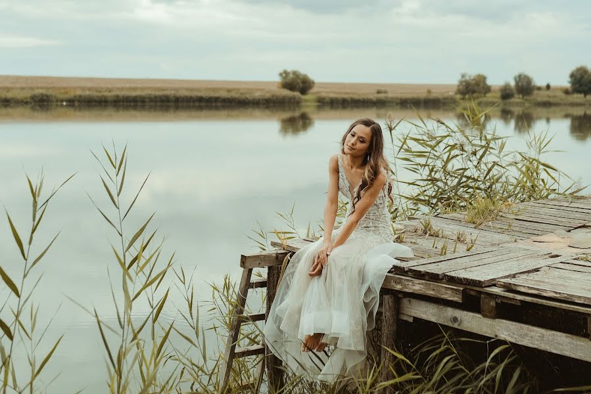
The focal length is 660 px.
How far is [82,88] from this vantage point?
55.0 meters

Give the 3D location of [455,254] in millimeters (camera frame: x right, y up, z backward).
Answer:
(1062, -383, -4375)

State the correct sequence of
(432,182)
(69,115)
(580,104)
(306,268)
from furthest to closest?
(580,104)
(69,115)
(432,182)
(306,268)

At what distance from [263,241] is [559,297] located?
22.8 ft

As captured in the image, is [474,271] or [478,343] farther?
[478,343]

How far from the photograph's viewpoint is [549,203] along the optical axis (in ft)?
23.9

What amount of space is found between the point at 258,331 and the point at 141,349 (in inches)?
97.3

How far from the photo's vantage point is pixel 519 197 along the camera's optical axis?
822 centimetres

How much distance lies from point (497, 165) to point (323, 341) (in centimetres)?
450

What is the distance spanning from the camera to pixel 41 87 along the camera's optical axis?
57250 millimetres

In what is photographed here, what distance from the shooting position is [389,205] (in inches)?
254

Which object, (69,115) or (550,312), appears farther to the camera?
(69,115)

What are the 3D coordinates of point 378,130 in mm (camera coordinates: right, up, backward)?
(538, 433, -4273)

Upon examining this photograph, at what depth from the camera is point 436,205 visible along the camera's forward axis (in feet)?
24.9

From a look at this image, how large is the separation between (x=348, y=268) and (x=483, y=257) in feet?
3.23

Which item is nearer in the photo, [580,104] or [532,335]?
[532,335]

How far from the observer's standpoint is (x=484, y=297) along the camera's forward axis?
11.6 feet

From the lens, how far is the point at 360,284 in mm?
3906

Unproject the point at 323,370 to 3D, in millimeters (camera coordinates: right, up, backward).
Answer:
(167, -1046, -3971)

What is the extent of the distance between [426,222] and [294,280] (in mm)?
1758

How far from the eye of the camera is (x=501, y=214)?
6.43m

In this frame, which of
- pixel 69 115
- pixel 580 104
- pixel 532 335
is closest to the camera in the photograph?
pixel 532 335

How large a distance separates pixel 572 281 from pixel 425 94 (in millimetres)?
60920
